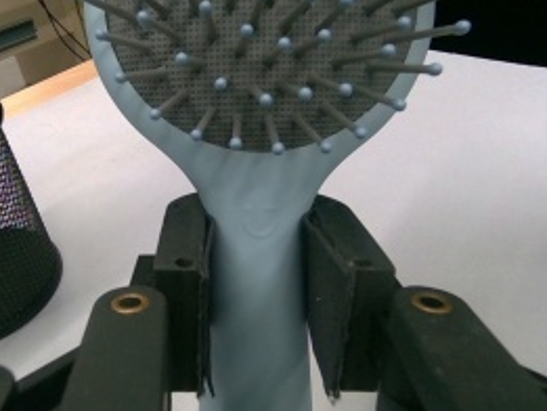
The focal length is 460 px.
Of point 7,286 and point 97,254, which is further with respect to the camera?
point 97,254

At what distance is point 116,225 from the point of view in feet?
0.883

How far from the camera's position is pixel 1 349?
0.202m

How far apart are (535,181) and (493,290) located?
9.7 centimetres

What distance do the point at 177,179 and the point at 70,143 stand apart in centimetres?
10.8

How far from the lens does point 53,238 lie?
261mm

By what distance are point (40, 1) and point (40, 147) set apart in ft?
4.031

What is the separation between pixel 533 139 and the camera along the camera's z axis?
1.069 feet

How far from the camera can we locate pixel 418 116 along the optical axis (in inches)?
14.10

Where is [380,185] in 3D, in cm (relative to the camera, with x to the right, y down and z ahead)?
(6.5, -1.2, 29.4)

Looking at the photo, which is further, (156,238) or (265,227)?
(156,238)

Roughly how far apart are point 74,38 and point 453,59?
4.437ft

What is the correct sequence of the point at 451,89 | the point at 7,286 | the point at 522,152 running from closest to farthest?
the point at 7,286 < the point at 522,152 < the point at 451,89

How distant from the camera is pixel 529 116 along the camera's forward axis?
35.0cm

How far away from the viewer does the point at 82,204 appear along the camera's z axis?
0.936 ft

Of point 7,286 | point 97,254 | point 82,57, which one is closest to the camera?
point 7,286

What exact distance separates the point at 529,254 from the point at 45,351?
0.242 meters

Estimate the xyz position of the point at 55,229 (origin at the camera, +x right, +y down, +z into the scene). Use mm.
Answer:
(-135, 15, 268)

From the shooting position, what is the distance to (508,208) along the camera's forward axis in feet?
0.898

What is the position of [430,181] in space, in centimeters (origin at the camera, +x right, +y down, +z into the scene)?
(9.5, -1.5, 29.6)

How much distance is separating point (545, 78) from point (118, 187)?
1.134 ft

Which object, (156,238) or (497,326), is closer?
(497,326)

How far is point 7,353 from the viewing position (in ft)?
0.657
